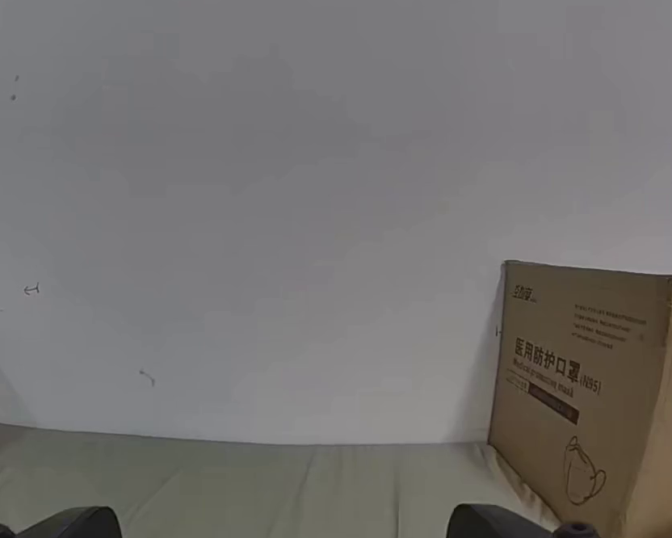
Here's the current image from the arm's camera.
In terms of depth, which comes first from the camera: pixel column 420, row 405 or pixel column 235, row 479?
Pixel column 235, row 479.
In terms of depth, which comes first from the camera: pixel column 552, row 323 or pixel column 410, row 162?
Pixel column 552, row 323.
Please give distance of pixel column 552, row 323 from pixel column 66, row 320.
1181 mm.
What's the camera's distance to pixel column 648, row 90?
1156 mm.
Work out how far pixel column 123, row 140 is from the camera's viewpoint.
1057 mm.
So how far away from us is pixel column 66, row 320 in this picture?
1055 mm.
